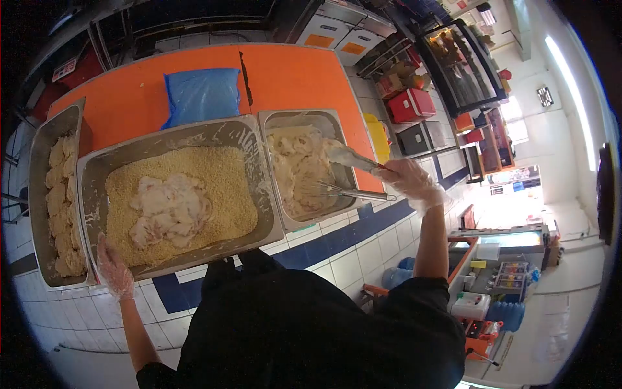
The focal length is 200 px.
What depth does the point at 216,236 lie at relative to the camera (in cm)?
50.0

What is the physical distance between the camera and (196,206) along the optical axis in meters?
0.462

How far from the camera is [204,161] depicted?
0.505 m

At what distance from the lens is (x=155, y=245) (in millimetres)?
386

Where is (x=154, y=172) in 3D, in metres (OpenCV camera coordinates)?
(-0.406, -0.058, 0.421)

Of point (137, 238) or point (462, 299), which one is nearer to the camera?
point (137, 238)

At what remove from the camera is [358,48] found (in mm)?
1382

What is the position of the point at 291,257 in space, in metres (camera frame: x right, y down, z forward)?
(-0.102, 0.448, 1.362)

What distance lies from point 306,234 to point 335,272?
1.283 feet

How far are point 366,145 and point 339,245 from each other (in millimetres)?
967

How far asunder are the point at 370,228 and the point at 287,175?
131.7 cm

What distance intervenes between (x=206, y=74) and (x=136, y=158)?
0.327 metres

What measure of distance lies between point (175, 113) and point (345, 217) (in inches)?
54.99

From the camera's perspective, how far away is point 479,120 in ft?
3.731

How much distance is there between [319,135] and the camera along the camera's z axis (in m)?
0.636

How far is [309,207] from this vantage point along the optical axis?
60.3cm

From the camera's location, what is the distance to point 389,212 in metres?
1.820

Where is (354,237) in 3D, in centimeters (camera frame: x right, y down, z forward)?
(40.1, 36.3, 160.0)

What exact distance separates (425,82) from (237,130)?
2.048m
